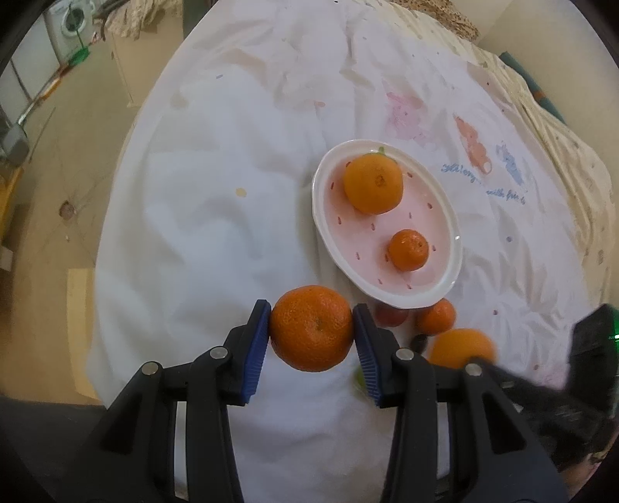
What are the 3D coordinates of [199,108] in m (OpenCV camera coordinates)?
(-0.121, -0.153, 0.207)

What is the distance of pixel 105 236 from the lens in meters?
0.185

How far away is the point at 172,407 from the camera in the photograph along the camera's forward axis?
6.0 centimetres

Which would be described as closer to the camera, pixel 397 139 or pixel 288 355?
pixel 288 355

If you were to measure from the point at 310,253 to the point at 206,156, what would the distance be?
13.4 cm

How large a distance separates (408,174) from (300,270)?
195 millimetres

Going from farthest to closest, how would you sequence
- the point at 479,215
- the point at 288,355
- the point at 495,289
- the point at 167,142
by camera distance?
1. the point at 479,215
2. the point at 495,289
3. the point at 167,142
4. the point at 288,355

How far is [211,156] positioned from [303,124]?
4.60 inches

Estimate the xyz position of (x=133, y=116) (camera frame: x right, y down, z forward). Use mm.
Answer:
(-768, -573, 699)

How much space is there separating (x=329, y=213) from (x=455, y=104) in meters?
0.450

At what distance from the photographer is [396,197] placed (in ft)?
0.724

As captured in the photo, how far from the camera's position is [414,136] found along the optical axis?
0.319 meters

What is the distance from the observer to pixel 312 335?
0.101 m

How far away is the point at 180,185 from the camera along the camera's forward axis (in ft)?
0.601

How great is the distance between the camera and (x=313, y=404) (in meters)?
0.166

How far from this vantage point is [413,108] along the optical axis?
34.3 centimetres

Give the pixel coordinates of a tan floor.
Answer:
(58,163)

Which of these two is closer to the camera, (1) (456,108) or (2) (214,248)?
(2) (214,248)

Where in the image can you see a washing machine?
(71, 23)

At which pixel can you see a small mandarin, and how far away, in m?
[409, 249], 0.220 m
